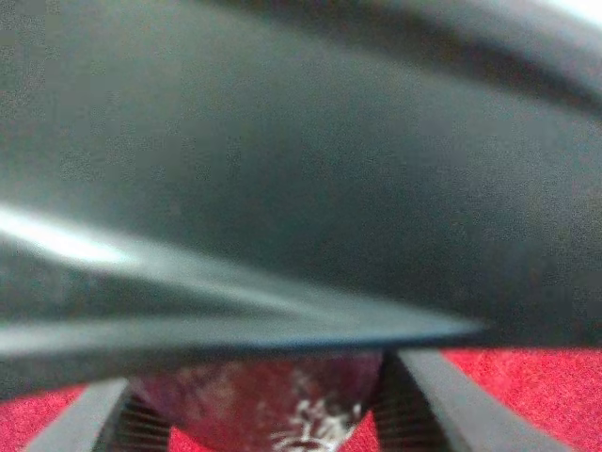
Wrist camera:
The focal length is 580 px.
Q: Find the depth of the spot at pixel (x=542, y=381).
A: 321 millimeters.
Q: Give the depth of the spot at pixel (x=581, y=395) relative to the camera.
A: 315 millimeters.
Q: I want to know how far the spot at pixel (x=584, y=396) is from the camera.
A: 314 millimeters.
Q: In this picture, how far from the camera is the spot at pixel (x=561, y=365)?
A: 324 millimeters.
